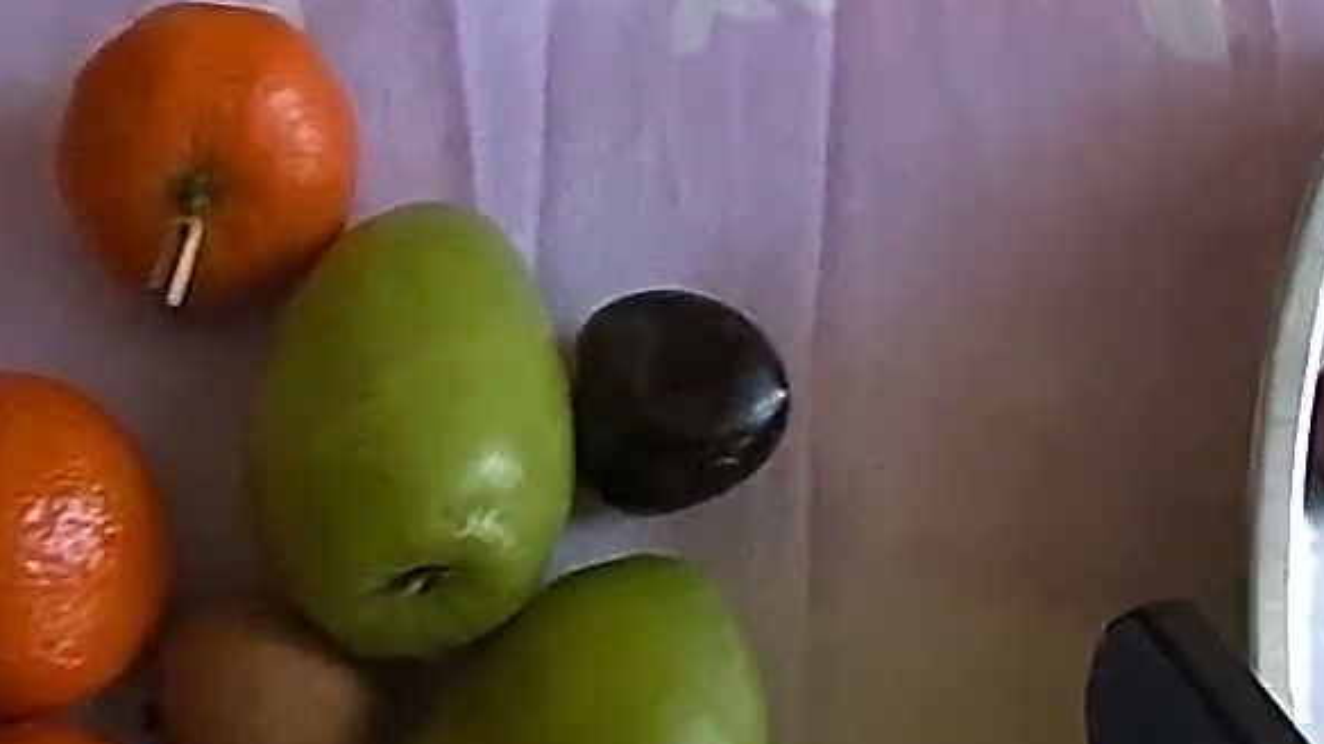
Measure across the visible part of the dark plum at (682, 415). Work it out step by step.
Actual size ≈ 2.6 cm
Edge pixels: (675, 291), (688, 506)
Apparent size = sqrt((688 - 675)^2 + (506 - 291)^2) = 215 px
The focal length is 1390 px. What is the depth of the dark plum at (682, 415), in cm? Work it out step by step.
Depth = focal length * actual size / apparent size = 1390 * 2.6 / 215 = 16.8 cm
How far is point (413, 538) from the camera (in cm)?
13.9
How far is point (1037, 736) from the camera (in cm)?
16.4
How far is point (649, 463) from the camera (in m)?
0.162
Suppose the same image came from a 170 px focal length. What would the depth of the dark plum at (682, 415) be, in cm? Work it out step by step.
Depth = focal length * actual size / apparent size = 170 * 2.6 / 215 = 2.1 cm
